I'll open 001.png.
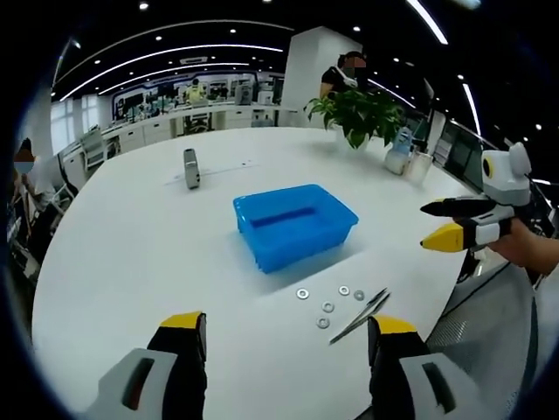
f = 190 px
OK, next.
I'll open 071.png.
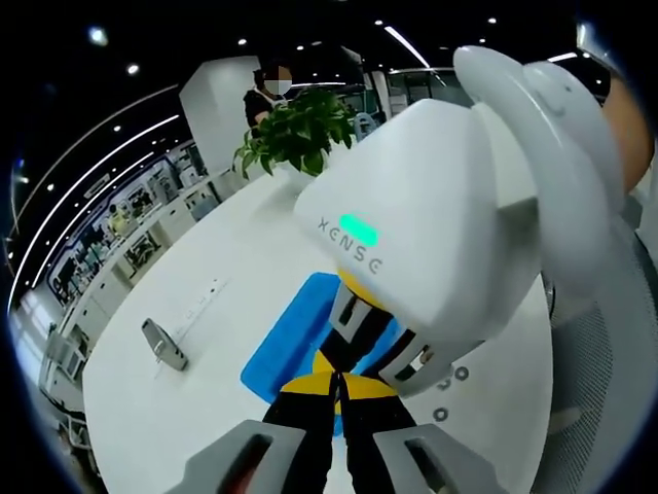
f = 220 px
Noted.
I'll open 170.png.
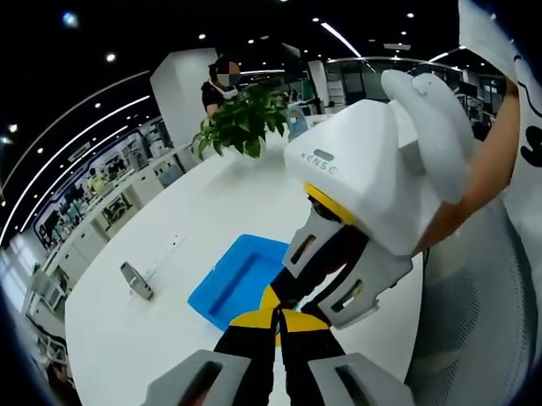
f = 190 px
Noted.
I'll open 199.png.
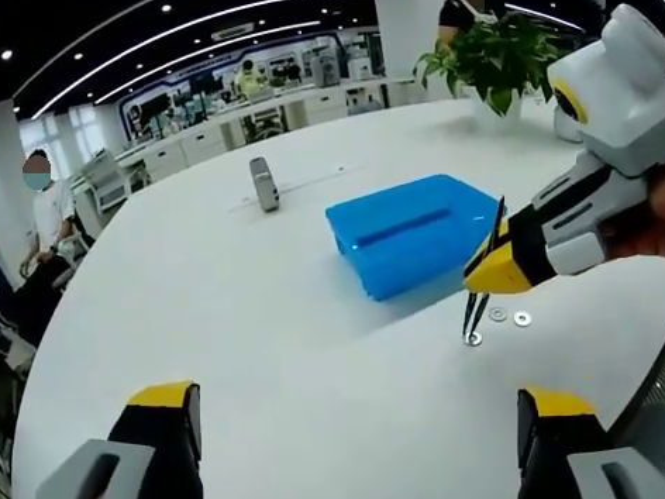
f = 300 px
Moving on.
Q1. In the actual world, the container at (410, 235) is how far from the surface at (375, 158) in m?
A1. about 0.311 m

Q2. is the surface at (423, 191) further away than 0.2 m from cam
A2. yes

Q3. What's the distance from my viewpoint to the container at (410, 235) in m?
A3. about 0.345 m

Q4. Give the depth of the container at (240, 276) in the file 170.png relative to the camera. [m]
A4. about 0.321 m

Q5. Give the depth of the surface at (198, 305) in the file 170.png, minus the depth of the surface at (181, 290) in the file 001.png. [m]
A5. 0.047 m

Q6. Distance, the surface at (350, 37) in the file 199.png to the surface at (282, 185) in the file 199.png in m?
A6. about 5.093 m

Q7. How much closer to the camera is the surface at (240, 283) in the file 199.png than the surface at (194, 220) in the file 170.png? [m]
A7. 0.198 m

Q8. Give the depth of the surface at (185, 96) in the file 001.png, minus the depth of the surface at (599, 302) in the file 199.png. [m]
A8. 2.989 m

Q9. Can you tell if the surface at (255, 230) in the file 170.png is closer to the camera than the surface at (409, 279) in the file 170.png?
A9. no

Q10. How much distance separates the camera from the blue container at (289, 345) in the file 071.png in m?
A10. about 0.244 m

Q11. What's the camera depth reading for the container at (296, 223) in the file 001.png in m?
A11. about 0.327 m

